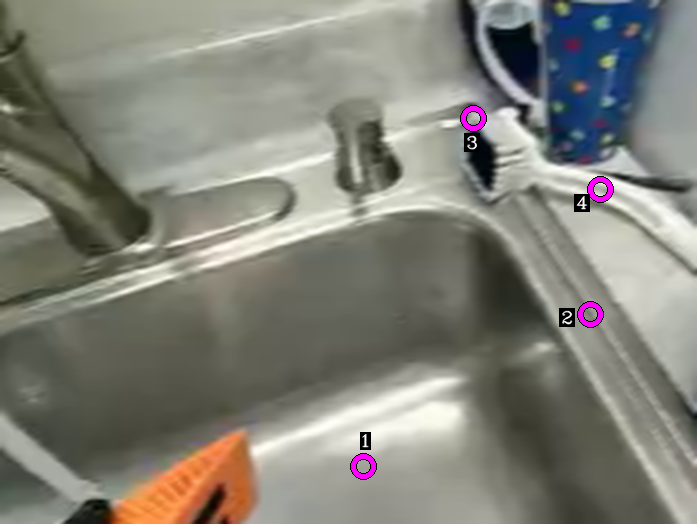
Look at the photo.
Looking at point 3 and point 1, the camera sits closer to point 3.
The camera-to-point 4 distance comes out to 0.409 m.
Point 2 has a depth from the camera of 0.367 m.
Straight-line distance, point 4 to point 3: 0.110 m.
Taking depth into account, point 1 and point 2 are 0.280 m apart.
